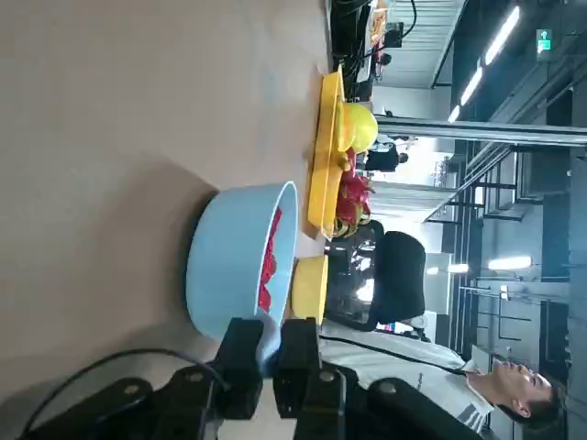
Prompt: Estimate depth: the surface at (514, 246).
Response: 5848 mm

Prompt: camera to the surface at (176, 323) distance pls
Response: 206 mm

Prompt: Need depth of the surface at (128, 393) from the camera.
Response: 94 mm

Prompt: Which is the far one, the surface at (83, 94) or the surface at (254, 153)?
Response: the surface at (254, 153)

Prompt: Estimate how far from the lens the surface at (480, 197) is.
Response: 6208 mm

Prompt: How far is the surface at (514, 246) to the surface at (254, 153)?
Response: 6641 mm

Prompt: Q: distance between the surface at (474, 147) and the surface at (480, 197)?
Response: 888 mm

